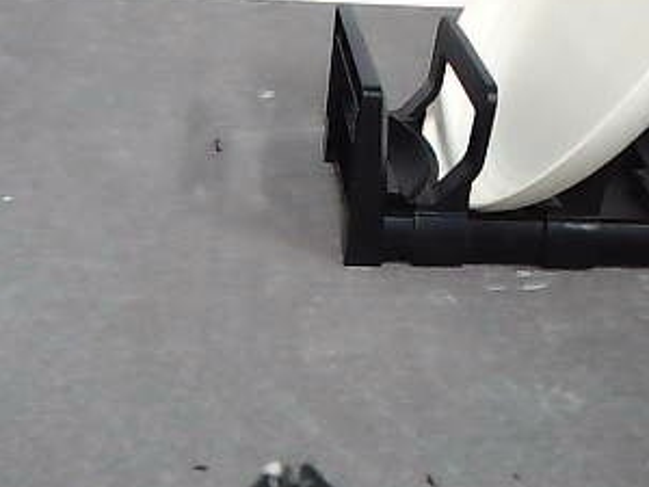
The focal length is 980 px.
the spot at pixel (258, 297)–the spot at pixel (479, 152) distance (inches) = 4.5
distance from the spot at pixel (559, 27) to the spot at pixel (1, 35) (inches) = 14.4
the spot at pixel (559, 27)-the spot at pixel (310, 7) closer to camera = spot at pixel (559, 27)
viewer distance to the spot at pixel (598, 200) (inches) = 17.3
